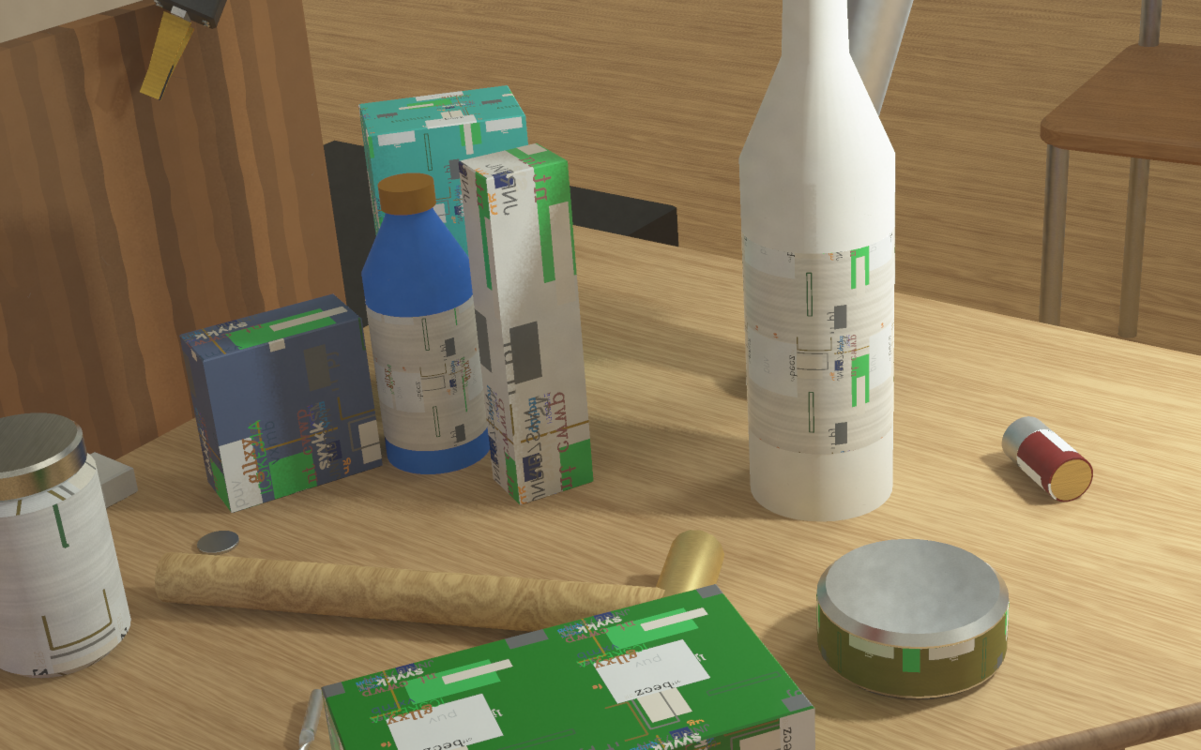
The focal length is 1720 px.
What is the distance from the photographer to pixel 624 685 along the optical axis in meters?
0.67

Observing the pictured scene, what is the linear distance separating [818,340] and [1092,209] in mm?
2450

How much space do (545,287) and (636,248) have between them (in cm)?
37.0

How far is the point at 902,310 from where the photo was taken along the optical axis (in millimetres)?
1117

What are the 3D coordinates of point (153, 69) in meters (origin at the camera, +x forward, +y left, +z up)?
(1.221, 0.318, 0.217)

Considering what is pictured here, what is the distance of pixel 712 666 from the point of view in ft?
2.21

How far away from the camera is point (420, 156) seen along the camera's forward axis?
960 mm

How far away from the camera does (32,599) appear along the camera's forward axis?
0.79 m

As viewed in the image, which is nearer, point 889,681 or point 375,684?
point 375,684

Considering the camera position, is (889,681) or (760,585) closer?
(889,681)

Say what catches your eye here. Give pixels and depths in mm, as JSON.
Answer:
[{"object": "coin", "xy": [218, 543], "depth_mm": 908}, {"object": "can", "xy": [912, 619], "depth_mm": 745}]

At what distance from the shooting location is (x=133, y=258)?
131.5 cm

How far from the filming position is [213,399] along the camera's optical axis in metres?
0.91

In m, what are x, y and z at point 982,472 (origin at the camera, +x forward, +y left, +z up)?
(0.923, -0.206, -0.053)

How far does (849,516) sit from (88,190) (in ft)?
2.19

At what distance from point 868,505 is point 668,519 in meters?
0.10

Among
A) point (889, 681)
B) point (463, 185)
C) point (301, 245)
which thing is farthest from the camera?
point (301, 245)

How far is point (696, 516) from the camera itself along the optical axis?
0.90 metres
